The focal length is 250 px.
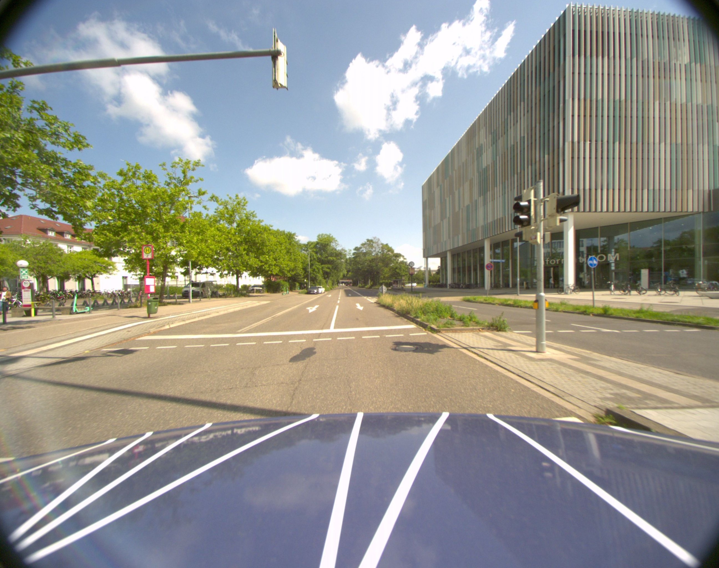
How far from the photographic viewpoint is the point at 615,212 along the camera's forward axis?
984 inches

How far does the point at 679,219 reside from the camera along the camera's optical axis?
2696 cm

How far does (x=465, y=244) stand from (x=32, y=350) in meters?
48.7

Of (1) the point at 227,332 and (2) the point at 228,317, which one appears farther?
(2) the point at 228,317

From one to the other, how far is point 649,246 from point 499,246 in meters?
21.3

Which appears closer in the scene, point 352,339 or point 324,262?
point 352,339

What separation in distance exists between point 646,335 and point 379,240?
70.1 meters

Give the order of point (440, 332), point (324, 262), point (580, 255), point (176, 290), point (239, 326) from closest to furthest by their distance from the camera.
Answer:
point (440, 332), point (239, 326), point (580, 255), point (176, 290), point (324, 262)

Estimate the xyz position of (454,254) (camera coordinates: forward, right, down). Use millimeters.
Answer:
(61587, 22791, -7790)

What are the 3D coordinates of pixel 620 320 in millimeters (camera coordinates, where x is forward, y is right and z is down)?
(10654, 10937, 1431)

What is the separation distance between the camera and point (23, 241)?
836 inches

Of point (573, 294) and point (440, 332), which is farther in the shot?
point (573, 294)

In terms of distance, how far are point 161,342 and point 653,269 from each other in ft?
146

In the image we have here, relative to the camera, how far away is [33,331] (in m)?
8.84

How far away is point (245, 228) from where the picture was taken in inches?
1159

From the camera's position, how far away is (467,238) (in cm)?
4498

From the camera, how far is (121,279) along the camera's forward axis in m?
41.1

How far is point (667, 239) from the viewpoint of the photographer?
27.6 m

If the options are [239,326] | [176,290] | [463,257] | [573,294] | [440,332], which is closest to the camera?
[440,332]

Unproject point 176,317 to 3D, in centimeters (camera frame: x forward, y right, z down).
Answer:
(1250, -915, 150)

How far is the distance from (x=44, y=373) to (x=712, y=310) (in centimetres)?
2521

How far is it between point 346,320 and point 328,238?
5897 cm

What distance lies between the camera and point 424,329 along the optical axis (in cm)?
846
